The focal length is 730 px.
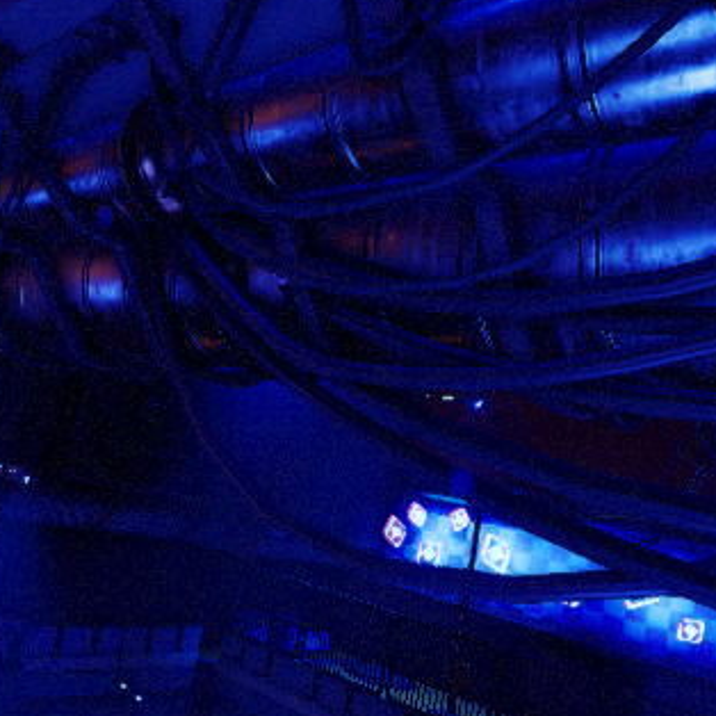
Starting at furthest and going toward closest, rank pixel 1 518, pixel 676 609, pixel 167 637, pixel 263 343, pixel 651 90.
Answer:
pixel 676 609, pixel 167 637, pixel 1 518, pixel 263 343, pixel 651 90

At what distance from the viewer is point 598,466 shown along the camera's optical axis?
72.9 ft

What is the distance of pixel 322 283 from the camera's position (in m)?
3.20

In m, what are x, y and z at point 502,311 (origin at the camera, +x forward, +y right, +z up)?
(4.00, 0.73, 0.25)

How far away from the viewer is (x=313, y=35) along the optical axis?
4.59 m

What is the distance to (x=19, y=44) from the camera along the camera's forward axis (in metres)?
5.00

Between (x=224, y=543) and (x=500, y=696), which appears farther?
(x=224, y=543)

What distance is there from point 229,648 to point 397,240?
17.0m

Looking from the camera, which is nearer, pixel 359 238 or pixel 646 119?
pixel 646 119

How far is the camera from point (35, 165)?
5.31m

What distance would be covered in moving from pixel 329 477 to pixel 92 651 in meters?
8.58

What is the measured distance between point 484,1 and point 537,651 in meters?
22.1

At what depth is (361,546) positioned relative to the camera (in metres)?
24.0

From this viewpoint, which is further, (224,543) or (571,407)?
(224,543)

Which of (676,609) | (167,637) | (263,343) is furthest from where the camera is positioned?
(676,609)

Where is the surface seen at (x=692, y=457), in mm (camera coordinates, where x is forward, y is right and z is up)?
(20915, 8600, -2577)

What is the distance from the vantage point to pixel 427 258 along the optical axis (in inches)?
184

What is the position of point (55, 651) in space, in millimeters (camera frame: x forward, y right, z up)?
(15831, -6867, -6574)

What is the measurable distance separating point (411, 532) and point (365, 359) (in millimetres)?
19716

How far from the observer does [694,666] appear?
750 inches

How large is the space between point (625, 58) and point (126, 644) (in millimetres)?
17995

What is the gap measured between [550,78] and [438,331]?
185cm

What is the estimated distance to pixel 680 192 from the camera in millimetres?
3840
